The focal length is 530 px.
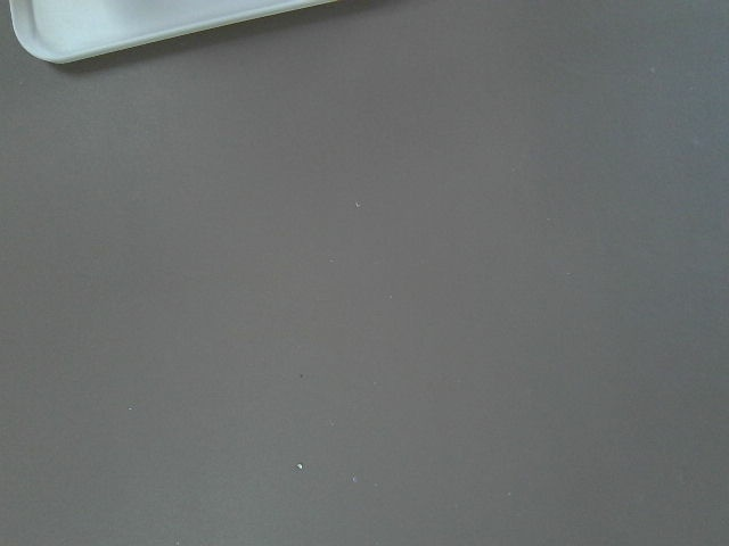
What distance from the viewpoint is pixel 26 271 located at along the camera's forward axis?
377mm

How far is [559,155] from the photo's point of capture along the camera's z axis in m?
0.344

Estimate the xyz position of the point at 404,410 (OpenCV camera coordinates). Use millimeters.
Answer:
(26, 89, 350)

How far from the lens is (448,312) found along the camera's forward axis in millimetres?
348

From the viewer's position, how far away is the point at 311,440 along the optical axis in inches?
13.98

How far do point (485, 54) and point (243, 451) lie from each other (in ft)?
1.022

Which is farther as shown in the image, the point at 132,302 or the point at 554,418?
the point at 132,302

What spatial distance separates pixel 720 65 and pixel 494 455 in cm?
28.9

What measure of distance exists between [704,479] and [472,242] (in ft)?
0.682

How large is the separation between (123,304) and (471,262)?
0.241m

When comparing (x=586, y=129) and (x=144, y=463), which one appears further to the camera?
(x=144, y=463)

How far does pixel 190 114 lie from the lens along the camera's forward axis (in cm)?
36.8

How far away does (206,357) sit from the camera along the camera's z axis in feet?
1.192

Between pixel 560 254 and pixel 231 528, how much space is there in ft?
0.938

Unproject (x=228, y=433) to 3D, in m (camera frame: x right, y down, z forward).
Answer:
(-0.093, 0.108, 0.361)

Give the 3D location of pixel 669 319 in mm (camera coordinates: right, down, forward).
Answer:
(193, 27, 335)

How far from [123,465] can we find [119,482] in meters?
0.012

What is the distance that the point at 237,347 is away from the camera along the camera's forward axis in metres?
0.361

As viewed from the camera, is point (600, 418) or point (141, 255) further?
point (141, 255)

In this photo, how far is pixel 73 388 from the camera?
372 mm

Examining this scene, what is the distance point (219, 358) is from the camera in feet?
1.189
